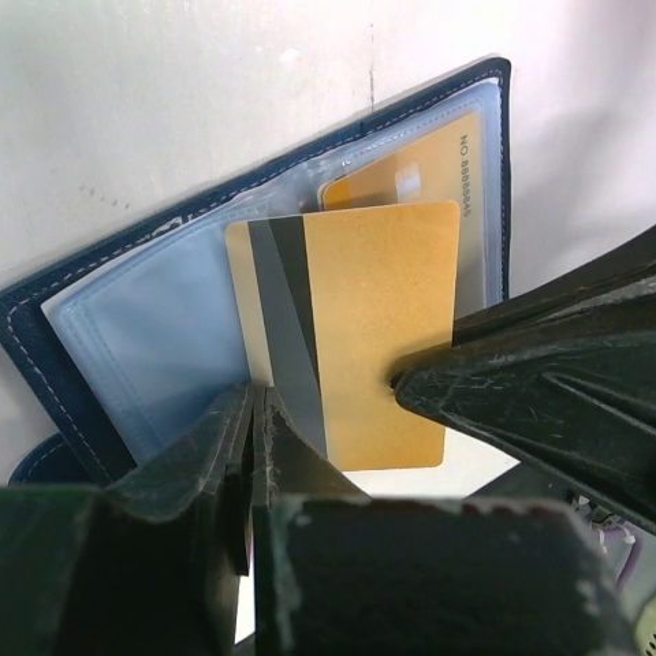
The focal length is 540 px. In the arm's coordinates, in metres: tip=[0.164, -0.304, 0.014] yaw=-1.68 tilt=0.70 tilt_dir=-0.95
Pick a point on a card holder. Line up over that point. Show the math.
Card holder: at (15, 317)
Spot straight below the gripper: (242, 381)
Offset right in the picture ≈ -0.055 m
Offset up in the picture ≈ 0.035 m
Picture right, in the arm's axes = (cos(yaw), sin(yaw)) = (cos(-1.68), sin(-1.68)) = (-0.109, -0.994)
Picture up, in the arm's axes = (-sin(yaw), cos(yaw)) = (0.994, -0.109)
Move = offset right × picture right + offset up × picture up = -0.055 × (-0.109, -0.994) + 0.035 × (0.994, -0.109) = (0.041, 0.051) m
Goal = tip + move = (0.164, -0.304) + (0.041, 0.051) = (0.205, -0.253) m
Distance to move = √(0.041² + 0.051²) = 0.065 m
Lined up already (within 0.02 m)? 0.065 ≥ 0.02, so no
